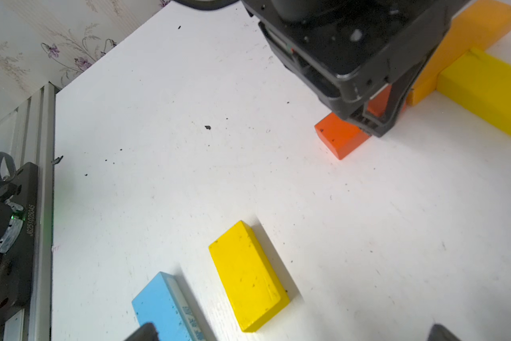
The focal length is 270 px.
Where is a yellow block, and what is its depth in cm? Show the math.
Position in the image: (258, 298)
Endpoints: (222, 235), (268, 320)
Size in pixels = √((268 − 222)² + (320 − 235)²) = 97 px
Actual size ≈ 6.0 cm
Distance = focal length × actual size / size in pixels = 270 × 6.0 / 97 = 16.7 cm
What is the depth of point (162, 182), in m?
0.256
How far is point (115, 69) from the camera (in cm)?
40.6
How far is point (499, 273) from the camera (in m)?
0.135
